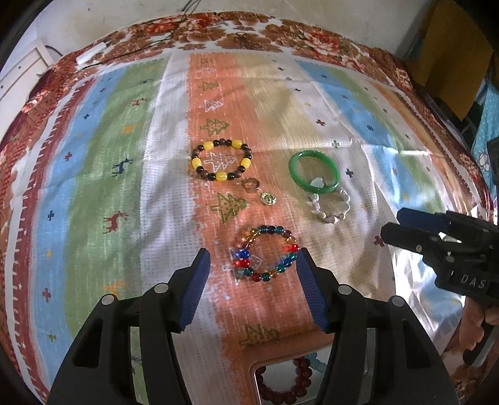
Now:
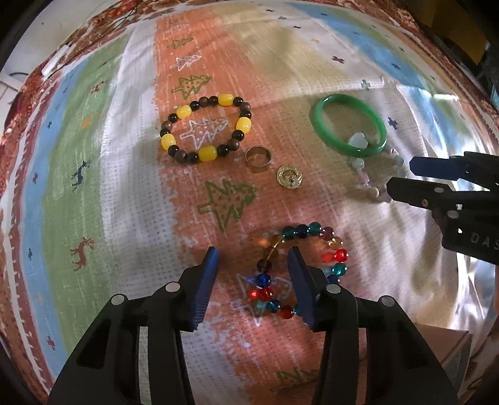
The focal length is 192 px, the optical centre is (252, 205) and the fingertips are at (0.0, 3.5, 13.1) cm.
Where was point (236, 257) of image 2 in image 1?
[230, 237]
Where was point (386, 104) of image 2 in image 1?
[348, 159]
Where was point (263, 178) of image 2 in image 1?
[252, 197]
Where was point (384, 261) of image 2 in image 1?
[326, 260]
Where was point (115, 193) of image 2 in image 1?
[153, 187]
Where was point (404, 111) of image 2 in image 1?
[362, 164]
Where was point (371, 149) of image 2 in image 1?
[326, 189]
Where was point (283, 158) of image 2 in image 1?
[266, 187]
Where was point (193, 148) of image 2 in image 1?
[212, 171]
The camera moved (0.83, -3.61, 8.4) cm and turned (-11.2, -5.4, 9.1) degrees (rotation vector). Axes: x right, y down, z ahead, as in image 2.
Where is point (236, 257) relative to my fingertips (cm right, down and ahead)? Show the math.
Same point in image 1: (230, 237)
Lens distortion: small
Without the rotation = (230, 237) rotated by (11.2, 5.4, -9.1) degrees = (251, 201)
Disparity in y = 201 - 257 = -56 px
Pixels from centre = 201 - 205 = -4 px
Depth = (focal length * move down - pixels from centre * move ahead) / disparity = (192 * (-3.61) - (-4) * 8.4) / (-56) = (-693.12 - (-33.6)) / (-56) = -659.52 / (-56) = 11.8 cm
Right of the camera = (x - centre x) * depth / focal length = (236 - 252) * 11.8 / 192 = -1.0 cm
Down from the camera = (y - centre y) * depth / focal length = (257 - 205) * 11.8 / 192 = 3.2 cm
From the fingertips = (right, down, depth) - fingertips = (-1.0, 3.2, 11.8) - (0.0, 3.5, 13.1) = (-1.0, -0.3, -1.3) cm
Would the fingertips close on that exact spot? yes
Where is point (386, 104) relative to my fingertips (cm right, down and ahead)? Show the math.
Same point in image 1: (348, 159)
Lens distortion: too large to triangulate
Depth by eye ~ 16.0 cm
Right of the camera ~ 15.7 cm
Down from the camera ~ -11.9 cm
From the fingertips = (right, down, depth) - fingertips = (15.7, -11.9, 16.0) - (0.0, 3.5, 13.1) = (15.7, -15.4, 2.9) cm
Would the fingertips close on that exact spot? no
